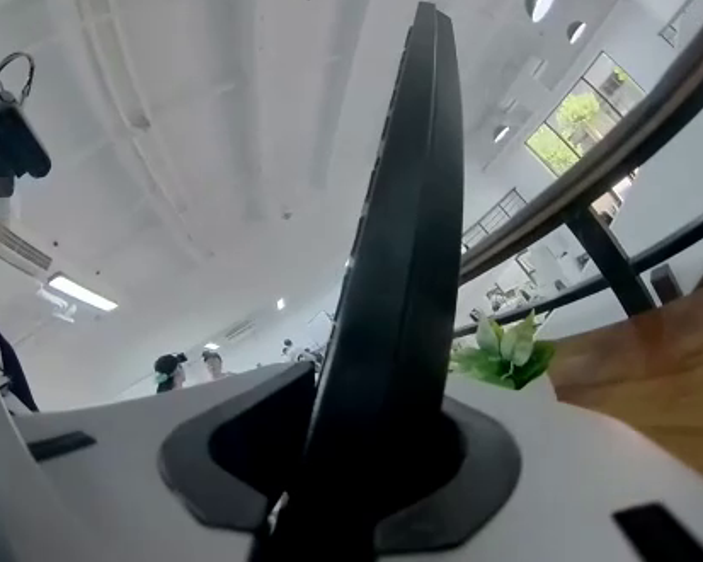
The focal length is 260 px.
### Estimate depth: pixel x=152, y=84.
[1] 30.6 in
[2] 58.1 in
[2]

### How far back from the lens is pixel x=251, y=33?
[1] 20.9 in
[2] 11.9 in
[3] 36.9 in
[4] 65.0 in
[4]

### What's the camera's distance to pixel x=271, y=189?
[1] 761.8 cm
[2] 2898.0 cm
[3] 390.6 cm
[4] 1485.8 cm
[3]

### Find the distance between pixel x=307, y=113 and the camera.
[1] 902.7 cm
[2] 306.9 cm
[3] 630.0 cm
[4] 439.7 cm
[2]

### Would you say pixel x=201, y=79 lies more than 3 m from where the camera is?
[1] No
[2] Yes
[1]

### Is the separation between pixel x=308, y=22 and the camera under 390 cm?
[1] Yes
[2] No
[1]

